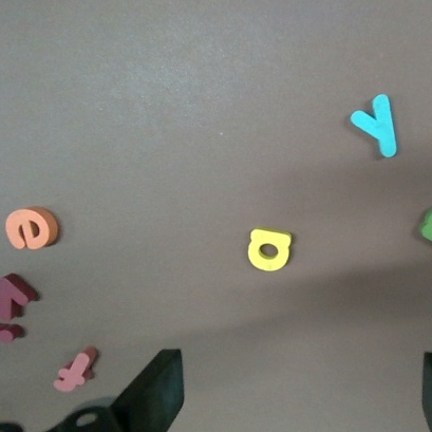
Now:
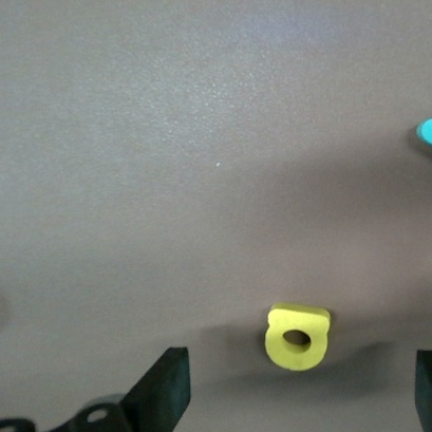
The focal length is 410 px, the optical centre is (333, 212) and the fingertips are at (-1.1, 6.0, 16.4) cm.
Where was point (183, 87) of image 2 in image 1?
[200, 81]
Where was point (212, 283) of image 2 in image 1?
[215, 212]
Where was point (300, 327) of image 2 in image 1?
[271, 242]
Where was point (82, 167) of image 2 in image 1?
[130, 131]
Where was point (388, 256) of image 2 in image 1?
[330, 198]
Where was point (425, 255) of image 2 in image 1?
[354, 198]
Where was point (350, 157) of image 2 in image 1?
[307, 133]
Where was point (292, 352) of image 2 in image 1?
[265, 258]
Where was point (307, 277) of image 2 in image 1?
[277, 210]
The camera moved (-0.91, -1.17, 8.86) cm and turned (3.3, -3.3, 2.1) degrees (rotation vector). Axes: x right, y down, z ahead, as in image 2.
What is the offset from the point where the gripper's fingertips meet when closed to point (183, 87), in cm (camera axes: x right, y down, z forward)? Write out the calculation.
In image 1: (200, 81)
Lens distortion: small
With the camera's turn undone = (200, 81) rotated by (-3.3, 3.3, -2.1) degrees = (223, 113)
Parallax in x = 223 - 183 = 40 px
Pixels from centre = 223 - 333 = -110 px
Depth = (focal length * move right - pixels from centre * move ahead) / parallax = (410 * (-0.91) - (-110) * 8.86) / 40 = (-373.1 - (-974.6)) / 40 = 601.5 / 40 = 15.0 cm
Right of the camera = (x - centre x) * depth / focal length = (183 - 333) * 15.0 / 410 = -5.5 cm
Down from the camera = (y - centre y) * depth / focal length = (87 - 212) * 15.0 / 410 = -4.6 cm
From the fingertips = (right, down, depth) - fingertips = (-5.5, -4.6, 15.0) - (-1.1, 6.0, 16.4) = (-4.4, -10.6, -1.4) cm
Between the fingers? no
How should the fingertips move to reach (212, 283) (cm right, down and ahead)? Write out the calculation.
In image 1: (215, 212)
Lens distortion: small
With the camera's turn undone = (215, 212) rotated by (-3.3, 3.3, -2.1) degrees = (240, 239)
Parallax in y = 239 - 283 = -44 px
Pixels from centre = 239 - 212 = 27 px
Depth = (focal length * move down - pixels from centre * move ahead) / parallax = (410 * (-1.17) - 27 * 8.86) / (-44) = (-479.7 - 239.22) / (-44) = -718.92 / (-44) = 16.3 cm
Right of the camera = (x - centre x) * depth / focal length = (212 - 333) * 16.3 / 410 = -4.8 cm
Down from the camera = (y - centre y) * depth / focal length = (283 - 212) * 16.3 / 410 = 2.8 cm
From the fingertips = (right, down, depth) - fingertips = (-4.8, 2.8, 16.3) - (-1.1, 6.0, 16.4) = (-3.7, -3.2, -0.1) cm
Between the fingers? no
